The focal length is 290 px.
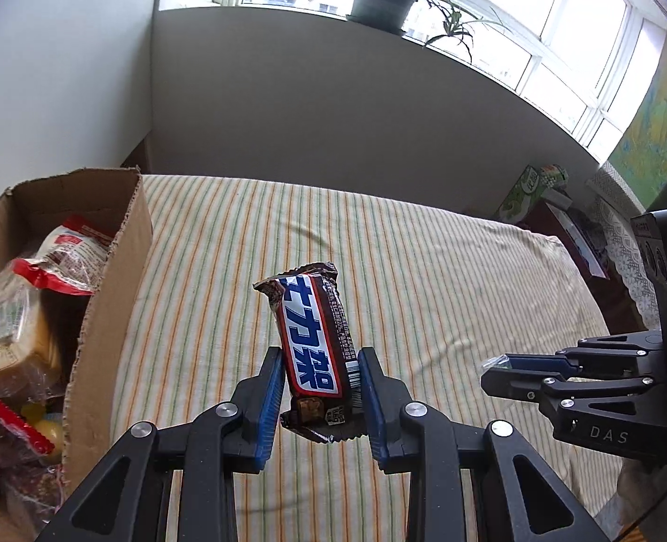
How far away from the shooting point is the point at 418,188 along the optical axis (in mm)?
827

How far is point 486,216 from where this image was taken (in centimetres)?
94.1

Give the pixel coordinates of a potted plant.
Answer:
(382, 1)

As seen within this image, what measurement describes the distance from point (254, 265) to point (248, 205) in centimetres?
7.4

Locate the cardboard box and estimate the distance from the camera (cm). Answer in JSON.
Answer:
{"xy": [115, 306], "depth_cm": 13.1}

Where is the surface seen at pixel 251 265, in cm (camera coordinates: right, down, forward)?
(-6.4, -0.4, 21.9)

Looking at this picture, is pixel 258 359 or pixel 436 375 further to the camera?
pixel 436 375

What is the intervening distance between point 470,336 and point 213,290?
21.6 cm

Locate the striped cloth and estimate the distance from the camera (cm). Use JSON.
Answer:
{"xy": [420, 274], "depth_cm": 26.3}

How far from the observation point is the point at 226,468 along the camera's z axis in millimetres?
59

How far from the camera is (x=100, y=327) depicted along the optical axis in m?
0.11

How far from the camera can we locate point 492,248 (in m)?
0.33

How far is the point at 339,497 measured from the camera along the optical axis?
0.13m

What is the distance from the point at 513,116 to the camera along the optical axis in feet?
2.07

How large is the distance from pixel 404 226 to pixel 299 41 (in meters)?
0.50

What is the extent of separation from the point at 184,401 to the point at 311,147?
2.234 ft

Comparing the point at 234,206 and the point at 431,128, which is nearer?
the point at 234,206

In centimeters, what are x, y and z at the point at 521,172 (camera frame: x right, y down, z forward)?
(64.1, -33.7, 78.9)

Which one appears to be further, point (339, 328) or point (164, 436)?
point (339, 328)

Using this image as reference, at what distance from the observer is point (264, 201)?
27.0cm

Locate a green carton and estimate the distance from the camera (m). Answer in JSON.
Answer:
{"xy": [529, 189], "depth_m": 0.771}
